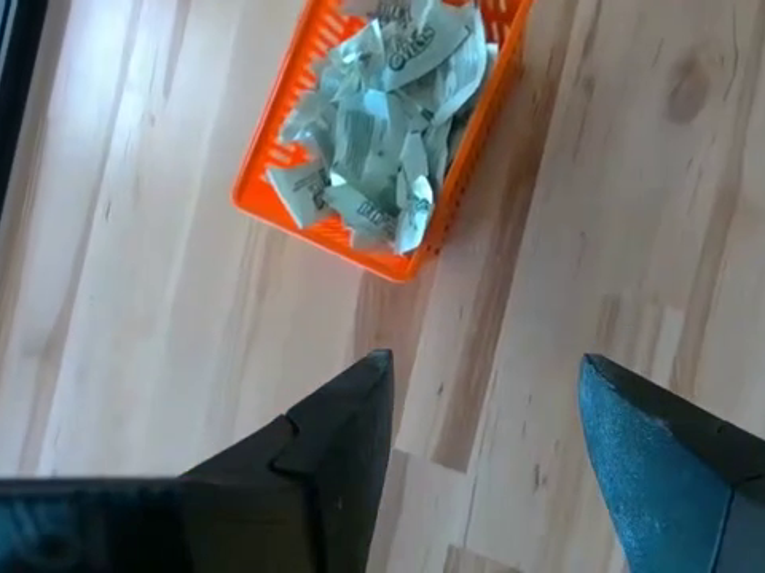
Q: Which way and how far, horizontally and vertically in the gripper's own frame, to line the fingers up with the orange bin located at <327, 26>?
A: Left by 7.3 centimetres; up by 9.4 centimetres.
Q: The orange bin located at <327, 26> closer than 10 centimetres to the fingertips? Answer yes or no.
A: No.
